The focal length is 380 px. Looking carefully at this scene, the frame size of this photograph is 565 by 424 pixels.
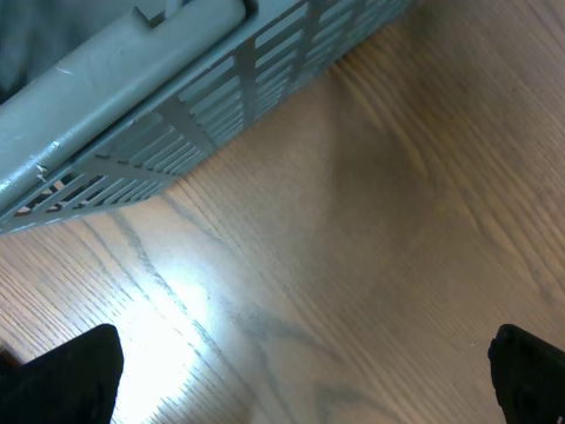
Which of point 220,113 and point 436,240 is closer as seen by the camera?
point 220,113

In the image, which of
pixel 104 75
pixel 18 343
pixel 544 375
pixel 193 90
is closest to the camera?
pixel 544 375

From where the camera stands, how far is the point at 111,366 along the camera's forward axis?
0.097 meters

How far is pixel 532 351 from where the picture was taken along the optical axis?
7.5cm

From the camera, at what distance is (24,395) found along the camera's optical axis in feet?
0.232

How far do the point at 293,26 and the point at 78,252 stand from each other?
0.302 meters

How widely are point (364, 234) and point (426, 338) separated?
0.119 m

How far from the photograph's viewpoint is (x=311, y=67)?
27.3 cm

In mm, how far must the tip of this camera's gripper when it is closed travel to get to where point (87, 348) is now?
49

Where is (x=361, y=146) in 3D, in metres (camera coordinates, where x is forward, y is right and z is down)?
(0.367, 0.077, -0.063)

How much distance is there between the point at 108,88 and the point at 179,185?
0.257 meters

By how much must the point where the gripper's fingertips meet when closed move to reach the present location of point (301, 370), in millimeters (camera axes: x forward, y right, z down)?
(267, 15, 117)

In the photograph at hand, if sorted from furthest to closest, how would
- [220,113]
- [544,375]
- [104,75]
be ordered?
[220,113]
[104,75]
[544,375]

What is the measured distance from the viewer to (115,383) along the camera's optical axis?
0.328 ft

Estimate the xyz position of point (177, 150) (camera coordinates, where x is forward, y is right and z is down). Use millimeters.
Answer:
(224, -61, -36)

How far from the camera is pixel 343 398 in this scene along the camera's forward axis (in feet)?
1.188

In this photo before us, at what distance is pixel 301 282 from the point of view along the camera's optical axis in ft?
1.191

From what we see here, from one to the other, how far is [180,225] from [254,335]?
4.88 inches

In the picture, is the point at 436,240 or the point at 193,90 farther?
the point at 436,240

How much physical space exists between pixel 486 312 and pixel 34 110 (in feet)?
1.299

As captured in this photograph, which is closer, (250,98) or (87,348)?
(87,348)

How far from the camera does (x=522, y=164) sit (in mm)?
371

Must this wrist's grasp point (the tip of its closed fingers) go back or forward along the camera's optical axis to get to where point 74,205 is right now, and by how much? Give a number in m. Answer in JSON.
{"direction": "forward", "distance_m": 0.094}

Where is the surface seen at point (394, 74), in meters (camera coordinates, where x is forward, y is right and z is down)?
(0.369, 0.110, -0.135)

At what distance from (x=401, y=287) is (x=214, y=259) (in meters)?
0.181

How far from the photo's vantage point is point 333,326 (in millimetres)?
363

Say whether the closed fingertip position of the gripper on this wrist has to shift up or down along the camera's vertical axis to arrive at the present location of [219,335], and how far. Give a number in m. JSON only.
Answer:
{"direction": "down", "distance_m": 0.081}
